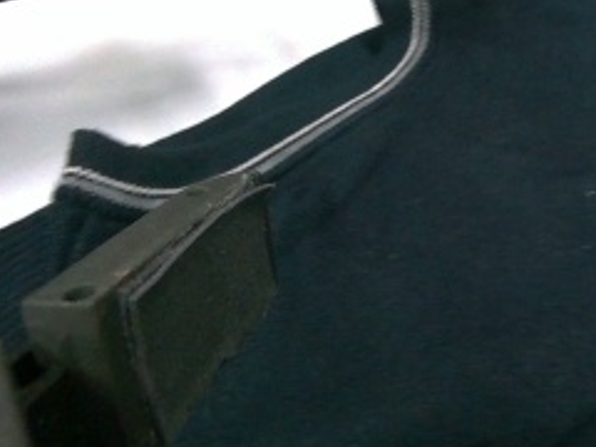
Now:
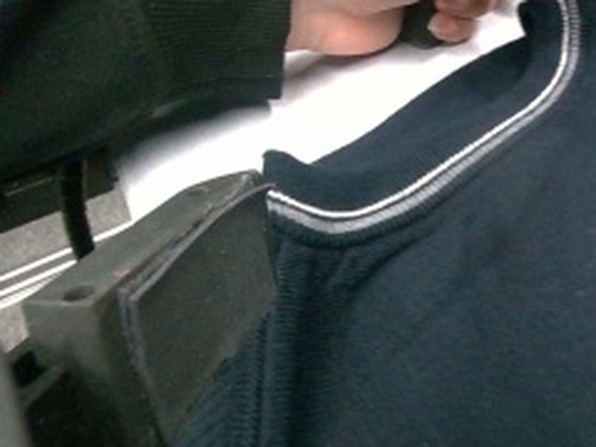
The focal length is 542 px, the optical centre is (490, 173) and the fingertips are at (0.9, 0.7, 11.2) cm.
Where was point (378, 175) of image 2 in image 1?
[207, 154]
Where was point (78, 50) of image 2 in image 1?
out of view
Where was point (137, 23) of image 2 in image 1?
out of view
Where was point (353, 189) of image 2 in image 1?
[176, 168]
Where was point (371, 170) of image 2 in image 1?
[199, 150]
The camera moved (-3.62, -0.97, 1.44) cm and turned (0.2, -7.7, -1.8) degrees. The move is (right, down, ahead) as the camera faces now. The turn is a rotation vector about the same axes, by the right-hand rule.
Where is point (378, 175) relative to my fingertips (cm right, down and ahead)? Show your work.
In image 1: (207, 154)
Lens distortion: small
With the camera's turn undone = (207, 154) rotated by (-0.2, 7.7, 1.8) degrees = (295, 150)
Shift in x = 295 - 378 = -83 px
Pixels from centre = 295 - 490 = -195 px
Depth = (focal length × move right - pixels from centre × move ahead) / shift = (542 × (-3.62) - (-195) × 1.44) / (-83) = (-1962.04 - (-280.8)) / (-83) = -1681.24 / (-83) = 20.3 cm
Right of the camera = (x - centre x) × depth / focal length = (378 - 490) × 20.3 / 542 = -4.2 cm
Down from the camera = (y - centre y) × depth / focal length = (175 - 173) × 20.3 / 542 = 0.1 cm
From the fingertips = (right, down, depth) - fingertips = (-4.2, 0.1, 20.3) - (0.9, 0.7, 11.2) = (-5.1, -0.6, 9.1) cm
Would the fingertips close on that exact spot? no
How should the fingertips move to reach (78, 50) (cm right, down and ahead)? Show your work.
In image 1: out of view, so can't triangulate
Depth by eye ≈ 18.5 cm
Right of the camera ≈ -14.3 cm
Down from the camera ≈ -4.2 cm
From the fingertips = (right, down, depth) - fingertips = (-14.3, -4.2, 18.5) - (0.9, 0.7, 11.2) = (-15.2, -4.9, 7.3) cm
Would the fingertips close on that exact spot? no
